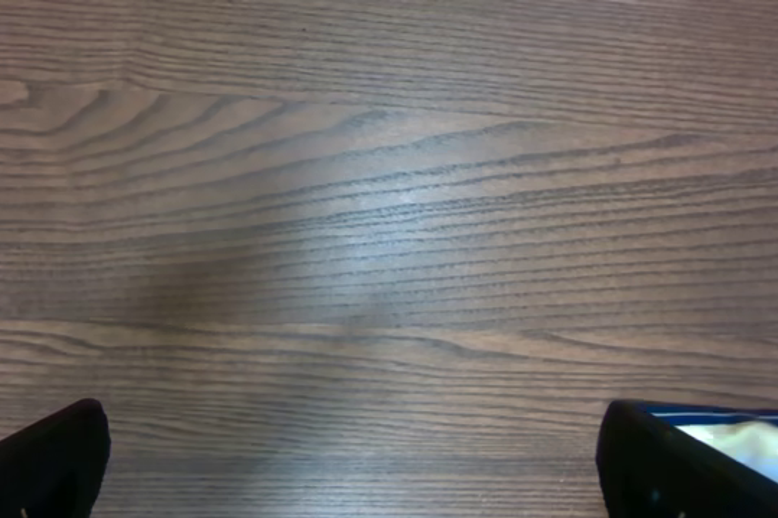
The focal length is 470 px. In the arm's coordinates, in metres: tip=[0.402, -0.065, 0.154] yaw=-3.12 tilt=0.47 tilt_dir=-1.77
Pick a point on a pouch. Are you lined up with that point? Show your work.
Pouch: pixel (733, 432)
Spot straight below the gripper: (310, 324)
Error right in the image ≈ 0.257 m
Error up in the image ≈ -0.068 m
Image right, in the arm's axes = (cos(yaw), sin(yaw)) = (cos(-3.12), sin(-3.12)) = (-1.000, -0.022)
Image up, in the arm's axes = (-sin(yaw), cos(yaw)) = (0.022, -1.000)
Move = error right * image right + error up * image up = 0.257 * (-1.000, -0.022) + (-0.068) * (0.022, -1.000) = (-0.258, 0.062) m
Target = tip + move = (0.402, -0.065) + (-0.258, 0.062) = (0.144, -0.003) m
Length of the move = sqrt((-0.258)^2 + 0.062^2) = 0.265 m
Lined up (within 0.02 m)? 0.265 >= 0.02, so no
